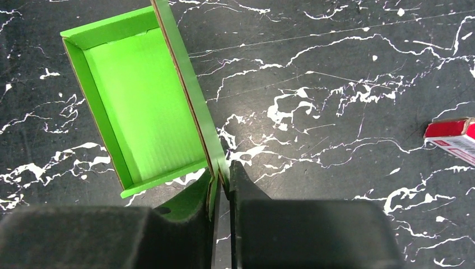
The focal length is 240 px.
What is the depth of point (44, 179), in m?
0.20
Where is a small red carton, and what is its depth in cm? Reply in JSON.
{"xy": [449, 134], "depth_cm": 19.0}
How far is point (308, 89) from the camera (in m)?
0.21
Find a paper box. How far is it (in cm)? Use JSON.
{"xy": [126, 50], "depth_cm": 20.0}
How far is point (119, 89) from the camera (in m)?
0.20
